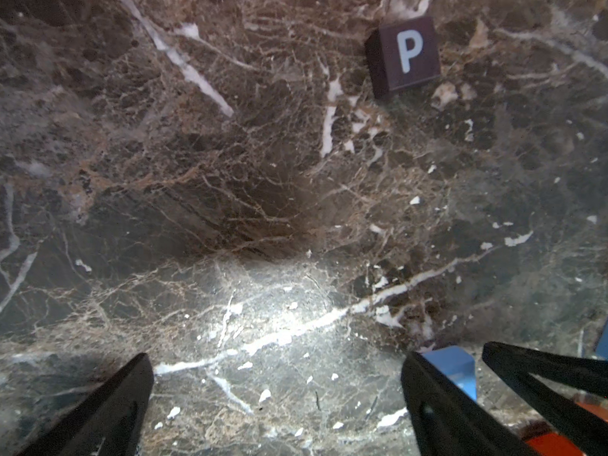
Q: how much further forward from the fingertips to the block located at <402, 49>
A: 88 millimeters
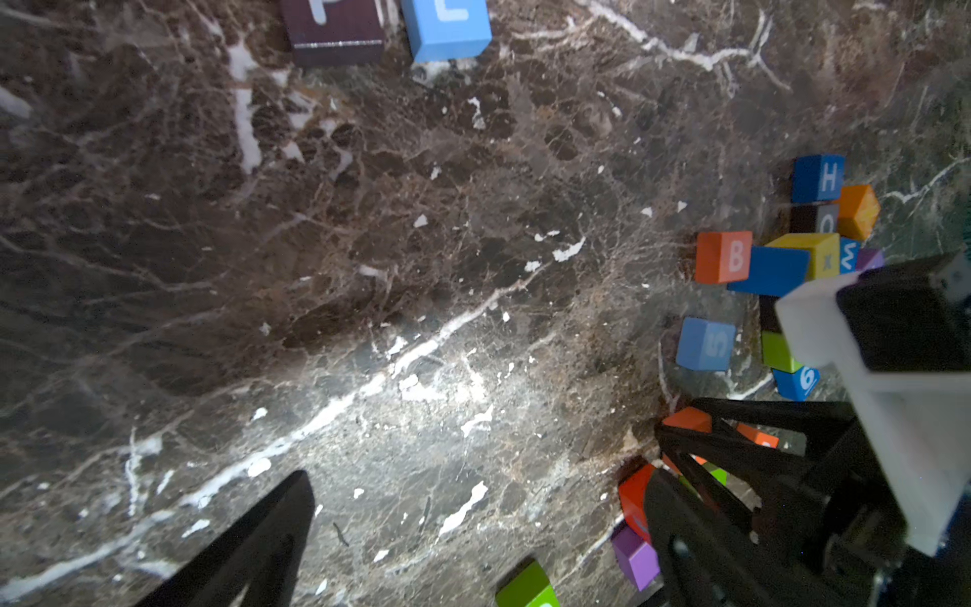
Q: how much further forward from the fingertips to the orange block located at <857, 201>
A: 200 millimeters
